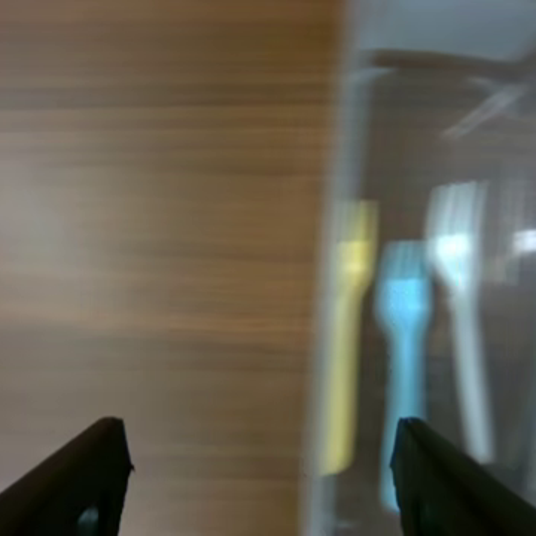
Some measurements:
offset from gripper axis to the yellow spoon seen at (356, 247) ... Right 5.5 centimeters / down 4.6 centimeters
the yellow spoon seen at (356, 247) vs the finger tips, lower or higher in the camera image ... Higher
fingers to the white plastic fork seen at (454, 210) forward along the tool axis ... 21.0 centimeters
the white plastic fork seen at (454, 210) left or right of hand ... Right
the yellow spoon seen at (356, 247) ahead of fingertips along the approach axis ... 19.9 centimeters
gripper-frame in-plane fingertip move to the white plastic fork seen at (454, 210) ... Right 11.6 centimeters / down 2.5 centimeters
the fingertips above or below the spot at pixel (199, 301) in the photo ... Below
